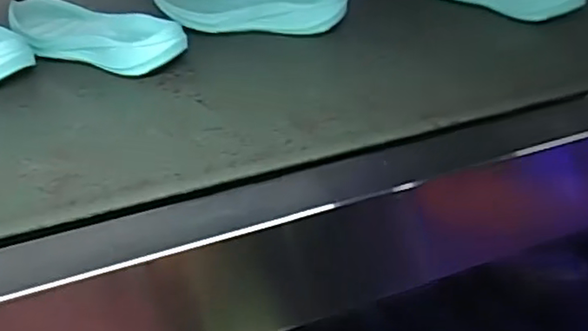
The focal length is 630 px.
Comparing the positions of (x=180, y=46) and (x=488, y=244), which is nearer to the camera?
(x=180, y=46)

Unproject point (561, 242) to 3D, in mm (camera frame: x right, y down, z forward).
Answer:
(369, 106, 935)

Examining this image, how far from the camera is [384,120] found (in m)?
0.486

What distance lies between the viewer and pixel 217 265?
2.654 feet

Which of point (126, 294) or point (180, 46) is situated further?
point (126, 294)

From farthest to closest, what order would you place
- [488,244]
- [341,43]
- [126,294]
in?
[488,244] → [126,294] → [341,43]

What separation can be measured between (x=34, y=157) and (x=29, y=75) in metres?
0.138

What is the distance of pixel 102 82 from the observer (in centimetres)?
53.0

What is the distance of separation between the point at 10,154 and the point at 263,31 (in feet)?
0.936

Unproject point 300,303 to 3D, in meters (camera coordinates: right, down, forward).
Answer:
(0.006, 0.176, 0.828)

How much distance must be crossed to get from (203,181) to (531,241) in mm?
642

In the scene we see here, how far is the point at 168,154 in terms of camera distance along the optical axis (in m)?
0.440

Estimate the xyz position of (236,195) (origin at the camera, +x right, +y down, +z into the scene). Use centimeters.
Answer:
(-3.6, 1.9, 39.9)

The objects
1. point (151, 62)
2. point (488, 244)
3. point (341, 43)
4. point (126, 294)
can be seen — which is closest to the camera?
point (151, 62)

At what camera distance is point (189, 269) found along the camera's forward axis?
0.800 meters

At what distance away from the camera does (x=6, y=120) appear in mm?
471

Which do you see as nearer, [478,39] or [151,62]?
[151,62]

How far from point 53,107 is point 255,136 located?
17.0 centimetres

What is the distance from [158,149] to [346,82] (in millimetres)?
178

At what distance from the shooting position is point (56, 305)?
28.72 inches

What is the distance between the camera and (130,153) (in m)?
0.441

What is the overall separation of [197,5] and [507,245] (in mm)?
547

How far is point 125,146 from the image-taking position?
0.448m
